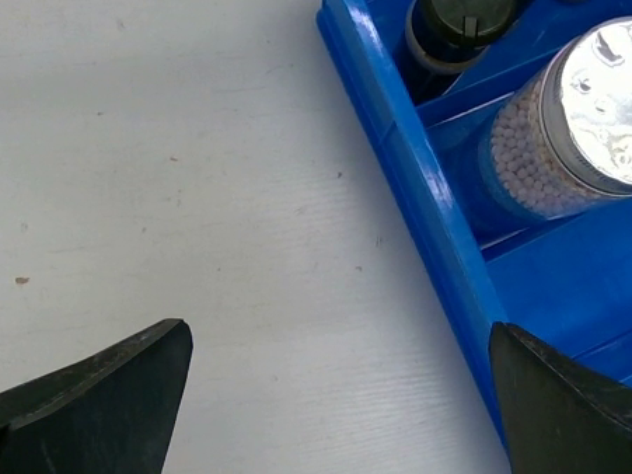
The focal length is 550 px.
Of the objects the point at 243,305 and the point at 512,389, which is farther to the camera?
the point at 243,305

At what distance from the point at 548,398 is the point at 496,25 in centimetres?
17.0

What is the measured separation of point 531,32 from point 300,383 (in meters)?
0.251

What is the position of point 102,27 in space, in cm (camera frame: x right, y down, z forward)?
(-11.9, -11.8, 32.6)

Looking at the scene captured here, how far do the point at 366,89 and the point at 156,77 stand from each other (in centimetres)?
12.1

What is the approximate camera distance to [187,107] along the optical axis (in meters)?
0.324

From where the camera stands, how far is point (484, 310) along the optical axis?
235mm

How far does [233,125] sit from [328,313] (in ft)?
0.396

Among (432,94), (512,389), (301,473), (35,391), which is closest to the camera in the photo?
(35,391)

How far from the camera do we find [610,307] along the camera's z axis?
0.319 m

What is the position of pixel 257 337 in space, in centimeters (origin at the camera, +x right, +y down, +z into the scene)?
(-3.3, 5.7, 31.5)

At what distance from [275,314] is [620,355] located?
20.0 centimetres

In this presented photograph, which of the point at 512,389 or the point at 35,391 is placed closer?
the point at 35,391

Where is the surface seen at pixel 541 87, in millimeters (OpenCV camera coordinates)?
(77, -51, 184)

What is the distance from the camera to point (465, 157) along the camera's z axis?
266 mm

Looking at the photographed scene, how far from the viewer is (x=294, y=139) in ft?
1.065

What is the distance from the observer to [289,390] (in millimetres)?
313

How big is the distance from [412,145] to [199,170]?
0.443 ft

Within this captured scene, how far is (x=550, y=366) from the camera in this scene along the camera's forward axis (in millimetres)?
102

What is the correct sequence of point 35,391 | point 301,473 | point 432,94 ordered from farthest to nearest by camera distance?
point 301,473 → point 432,94 → point 35,391

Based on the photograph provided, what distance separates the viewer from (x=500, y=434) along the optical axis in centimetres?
31.1

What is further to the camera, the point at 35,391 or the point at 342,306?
the point at 342,306

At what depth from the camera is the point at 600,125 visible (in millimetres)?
171
